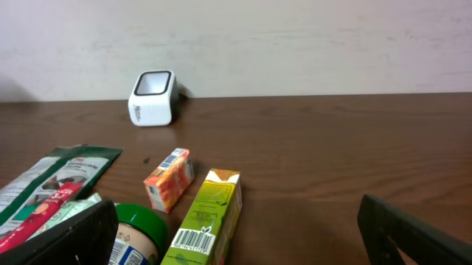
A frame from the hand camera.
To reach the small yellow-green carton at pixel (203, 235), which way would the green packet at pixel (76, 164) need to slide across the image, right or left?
right
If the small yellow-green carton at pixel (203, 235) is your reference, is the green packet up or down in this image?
up
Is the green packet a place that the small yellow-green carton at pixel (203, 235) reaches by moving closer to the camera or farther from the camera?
farther
